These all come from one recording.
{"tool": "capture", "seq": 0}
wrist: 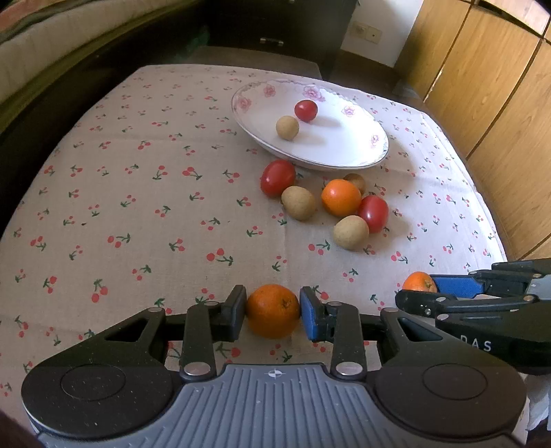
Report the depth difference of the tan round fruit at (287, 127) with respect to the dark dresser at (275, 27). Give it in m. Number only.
-0.511
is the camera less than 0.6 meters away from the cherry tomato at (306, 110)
Yes.
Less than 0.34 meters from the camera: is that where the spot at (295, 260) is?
Yes.
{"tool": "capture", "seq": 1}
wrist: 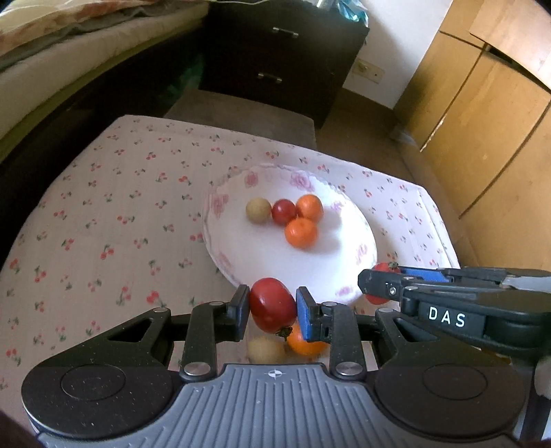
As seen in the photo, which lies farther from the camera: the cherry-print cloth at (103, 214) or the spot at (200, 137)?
spot at (200, 137)
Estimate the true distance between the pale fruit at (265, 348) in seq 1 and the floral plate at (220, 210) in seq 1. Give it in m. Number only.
0.140
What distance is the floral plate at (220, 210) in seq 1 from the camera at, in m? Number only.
0.255
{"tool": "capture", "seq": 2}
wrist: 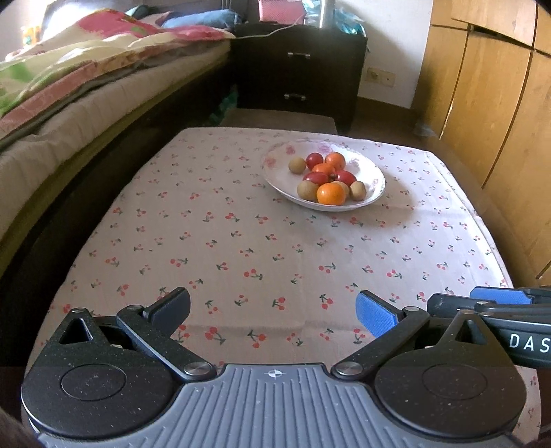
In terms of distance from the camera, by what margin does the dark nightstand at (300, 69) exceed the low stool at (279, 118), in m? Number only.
0.338
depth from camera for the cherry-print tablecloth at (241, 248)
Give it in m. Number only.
0.285
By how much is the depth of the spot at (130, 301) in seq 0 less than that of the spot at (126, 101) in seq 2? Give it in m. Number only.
0.187
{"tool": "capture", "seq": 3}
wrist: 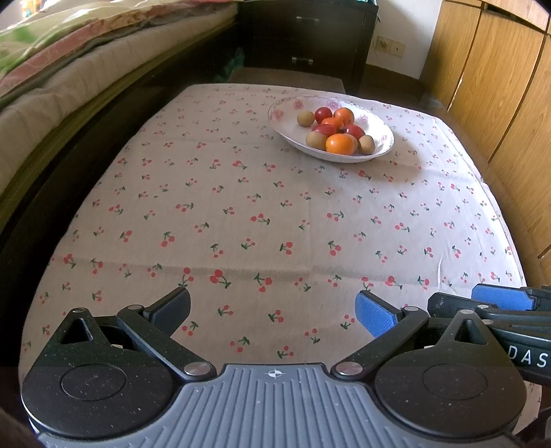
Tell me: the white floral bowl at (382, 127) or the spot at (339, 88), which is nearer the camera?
white floral bowl at (382, 127)
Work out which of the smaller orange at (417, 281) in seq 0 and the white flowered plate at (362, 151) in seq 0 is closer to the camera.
smaller orange
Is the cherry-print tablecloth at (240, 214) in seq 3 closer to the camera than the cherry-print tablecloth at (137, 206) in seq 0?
No.
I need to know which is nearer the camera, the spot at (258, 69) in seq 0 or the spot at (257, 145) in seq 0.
spot at (257, 145) in seq 0
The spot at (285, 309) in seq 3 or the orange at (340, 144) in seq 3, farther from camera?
orange at (340, 144) in seq 3
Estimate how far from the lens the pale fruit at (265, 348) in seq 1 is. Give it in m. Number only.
0.184
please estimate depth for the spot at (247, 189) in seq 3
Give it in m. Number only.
0.283
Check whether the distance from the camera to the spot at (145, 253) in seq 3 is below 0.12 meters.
No.
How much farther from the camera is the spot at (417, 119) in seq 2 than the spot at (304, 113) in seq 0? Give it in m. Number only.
0.947
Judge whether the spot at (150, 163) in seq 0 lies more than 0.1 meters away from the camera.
Yes.
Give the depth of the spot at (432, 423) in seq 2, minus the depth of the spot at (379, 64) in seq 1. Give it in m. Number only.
-1.044
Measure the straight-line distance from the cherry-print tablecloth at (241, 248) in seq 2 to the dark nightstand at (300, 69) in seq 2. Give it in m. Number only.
0.976
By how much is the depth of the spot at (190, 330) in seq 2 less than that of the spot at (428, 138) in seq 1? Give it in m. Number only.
0.746
